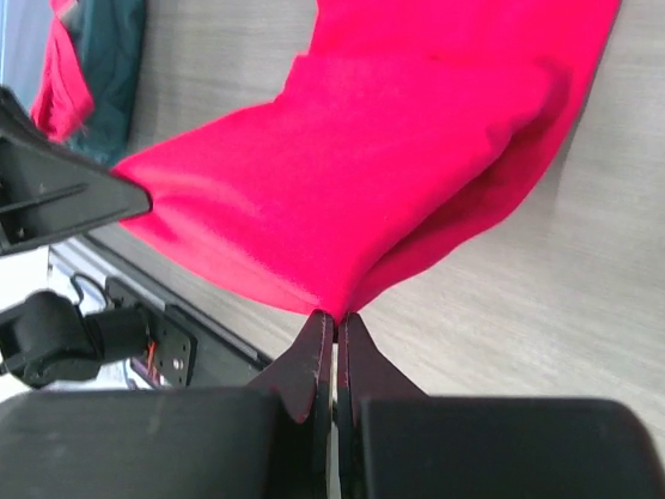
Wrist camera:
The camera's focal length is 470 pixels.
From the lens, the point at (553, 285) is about 10.6 in away.
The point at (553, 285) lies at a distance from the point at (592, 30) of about 5.5 in.
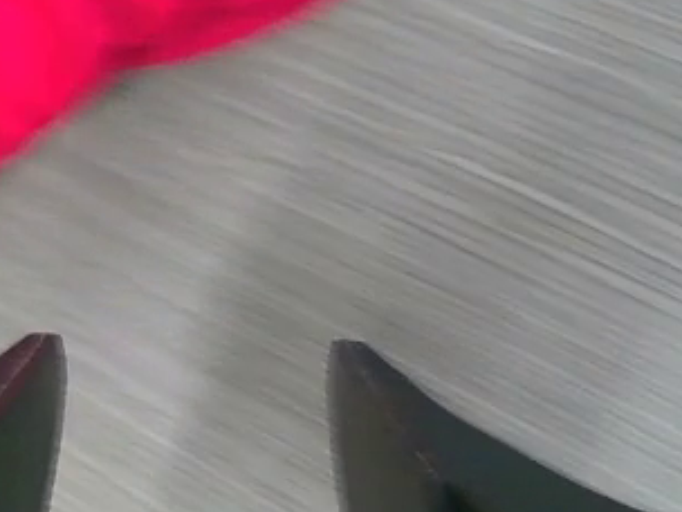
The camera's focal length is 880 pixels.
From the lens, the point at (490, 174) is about 9.2 in away.
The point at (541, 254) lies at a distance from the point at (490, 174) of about 0.9 in.
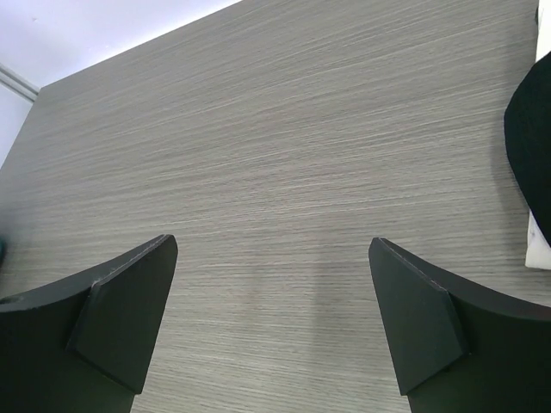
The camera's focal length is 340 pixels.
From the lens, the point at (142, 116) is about 20.2 in away.
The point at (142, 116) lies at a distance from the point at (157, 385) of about 14.8 in.
